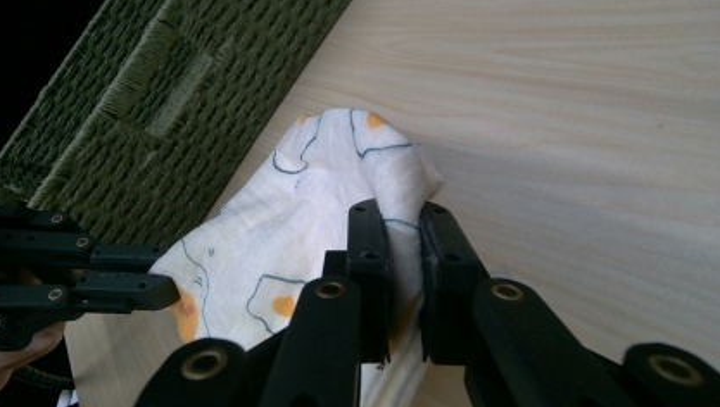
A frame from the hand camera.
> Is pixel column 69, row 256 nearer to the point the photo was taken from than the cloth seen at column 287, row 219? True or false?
False.
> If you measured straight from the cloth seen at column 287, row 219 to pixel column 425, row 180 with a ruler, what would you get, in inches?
2.7 inches.
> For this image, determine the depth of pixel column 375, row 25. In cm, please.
31.7 centimetres.
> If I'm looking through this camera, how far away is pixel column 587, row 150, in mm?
181 millimetres.
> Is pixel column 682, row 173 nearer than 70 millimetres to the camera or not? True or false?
False.
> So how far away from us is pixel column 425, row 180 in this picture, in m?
0.121 metres.
